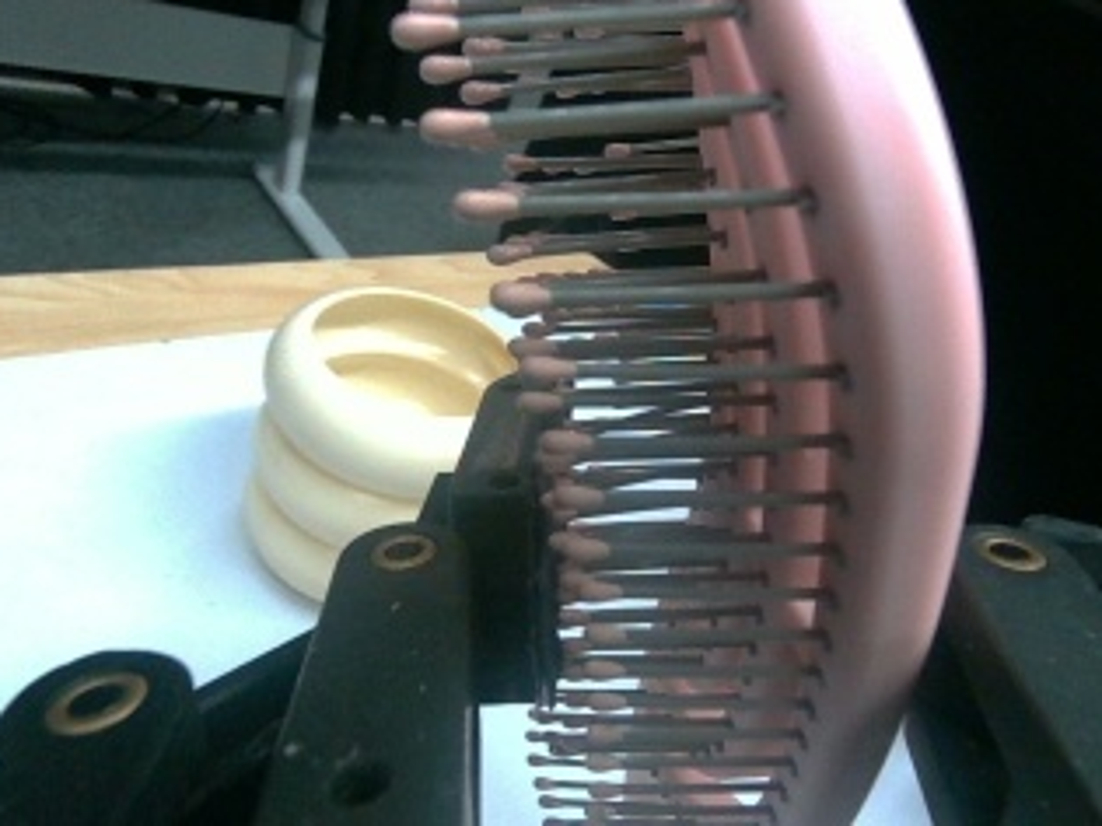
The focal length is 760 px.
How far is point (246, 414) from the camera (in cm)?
36.2
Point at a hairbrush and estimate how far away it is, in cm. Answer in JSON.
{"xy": [711, 659], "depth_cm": 7.9}
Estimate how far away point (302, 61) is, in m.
1.594
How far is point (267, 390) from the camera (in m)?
0.259
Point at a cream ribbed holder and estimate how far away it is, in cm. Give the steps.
Pixel: (386, 362)
Edge pixels: (267, 559), (425, 299)
Size in pixels = sqrt((425 - 267)^2 + (559 - 299)^2) = 304 px
True size: about 11.8 cm
Distance from the camera = focal length * true size / size in pixels = 760 * 11.8 / 304 = 29.5 cm
